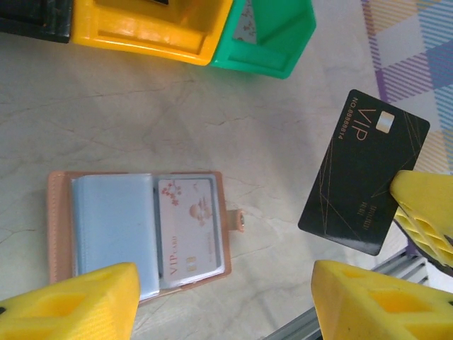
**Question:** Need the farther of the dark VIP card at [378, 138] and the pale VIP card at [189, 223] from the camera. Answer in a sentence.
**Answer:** The pale VIP card is deeper.

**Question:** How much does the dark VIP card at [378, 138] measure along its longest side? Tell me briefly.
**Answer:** About 84 mm, I think.

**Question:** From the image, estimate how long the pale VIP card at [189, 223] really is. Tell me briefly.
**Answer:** Looks like 90 mm.

